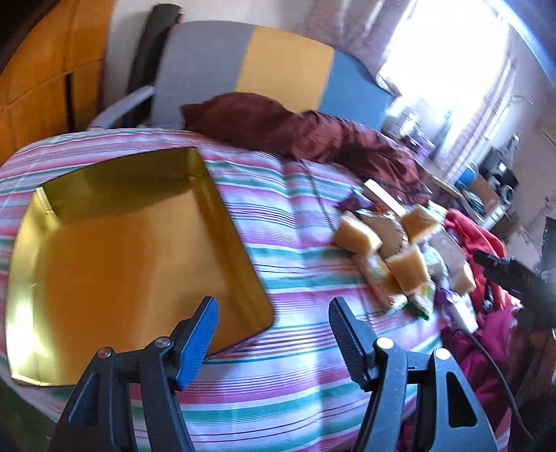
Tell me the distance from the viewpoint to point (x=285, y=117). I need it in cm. Approximately 35.2 centimeters.
